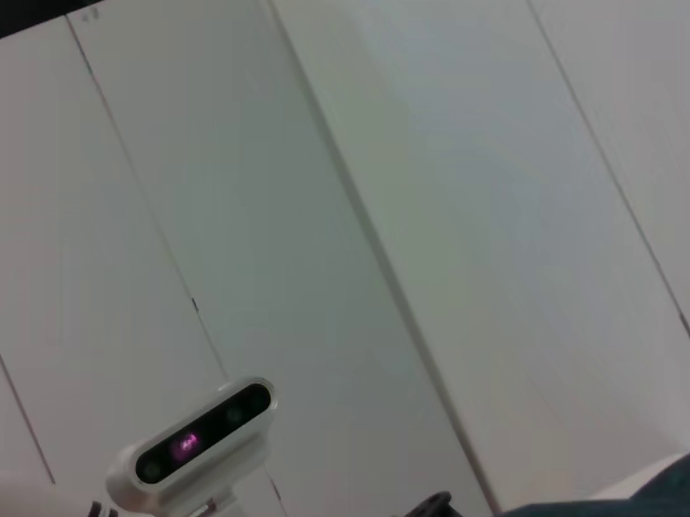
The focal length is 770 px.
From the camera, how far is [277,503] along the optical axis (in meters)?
1.341

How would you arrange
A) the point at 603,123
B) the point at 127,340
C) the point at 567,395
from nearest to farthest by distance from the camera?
the point at 603,123
the point at 567,395
the point at 127,340

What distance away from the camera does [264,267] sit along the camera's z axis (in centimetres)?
138.3

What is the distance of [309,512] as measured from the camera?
134.6 cm

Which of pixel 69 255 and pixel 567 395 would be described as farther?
pixel 69 255

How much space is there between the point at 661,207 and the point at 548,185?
0.157m

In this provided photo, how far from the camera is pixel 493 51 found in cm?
80.3

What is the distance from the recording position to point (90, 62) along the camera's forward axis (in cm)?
139.2

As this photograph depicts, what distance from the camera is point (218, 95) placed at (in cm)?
141.3

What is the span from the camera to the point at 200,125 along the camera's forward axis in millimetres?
1403

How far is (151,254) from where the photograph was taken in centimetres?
136.4

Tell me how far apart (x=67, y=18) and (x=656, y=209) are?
1.124 m

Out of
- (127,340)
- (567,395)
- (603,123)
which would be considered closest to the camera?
(603,123)

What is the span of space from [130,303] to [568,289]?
0.793m

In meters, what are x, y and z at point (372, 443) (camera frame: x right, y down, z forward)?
(0.048, 0.323, 1.366)

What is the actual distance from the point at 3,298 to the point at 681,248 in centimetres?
109.4

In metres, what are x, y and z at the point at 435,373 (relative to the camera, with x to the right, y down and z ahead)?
(0.160, 0.204, 1.376)

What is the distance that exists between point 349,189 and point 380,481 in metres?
0.520

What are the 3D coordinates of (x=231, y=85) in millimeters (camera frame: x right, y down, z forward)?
(-208, -318, 1417)

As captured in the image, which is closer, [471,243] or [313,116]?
[471,243]

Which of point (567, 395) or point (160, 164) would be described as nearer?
point (567, 395)

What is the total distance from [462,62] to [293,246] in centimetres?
60.4

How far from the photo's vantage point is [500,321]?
1.049 m
